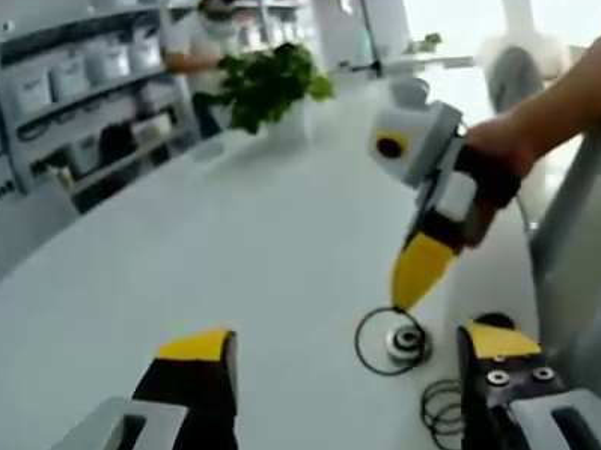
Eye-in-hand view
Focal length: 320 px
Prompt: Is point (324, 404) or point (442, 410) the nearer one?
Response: Point (442, 410).

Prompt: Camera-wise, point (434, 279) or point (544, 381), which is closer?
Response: Point (544, 381).

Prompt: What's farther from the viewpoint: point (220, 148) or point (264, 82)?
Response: Point (220, 148).

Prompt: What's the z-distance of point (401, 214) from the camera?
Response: 46.7cm.

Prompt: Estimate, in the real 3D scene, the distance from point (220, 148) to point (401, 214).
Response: 81.6cm.

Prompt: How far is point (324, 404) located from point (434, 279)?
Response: 14.9cm.

